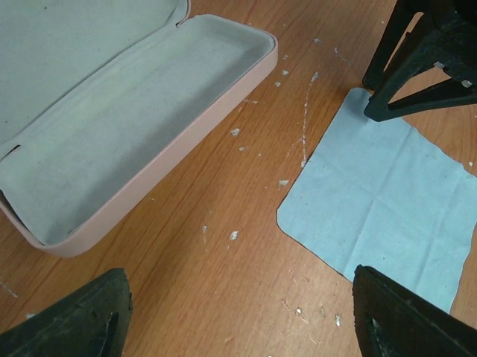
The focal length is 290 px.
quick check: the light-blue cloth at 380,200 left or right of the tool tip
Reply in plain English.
It's right for the light-blue cloth at 380,200.
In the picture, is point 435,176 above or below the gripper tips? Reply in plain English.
In the picture, point 435,176 is above the gripper tips.
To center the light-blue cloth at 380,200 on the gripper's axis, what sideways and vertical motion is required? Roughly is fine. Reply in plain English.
Move the gripper 101 millimetres right and 30 millimetres down.
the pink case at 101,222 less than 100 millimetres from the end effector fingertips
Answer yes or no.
yes
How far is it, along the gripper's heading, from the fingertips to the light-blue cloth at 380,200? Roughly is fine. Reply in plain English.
Approximately 113 millimetres.
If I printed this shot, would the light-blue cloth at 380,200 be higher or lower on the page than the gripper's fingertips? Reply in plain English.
The light-blue cloth at 380,200 is higher in the shot.
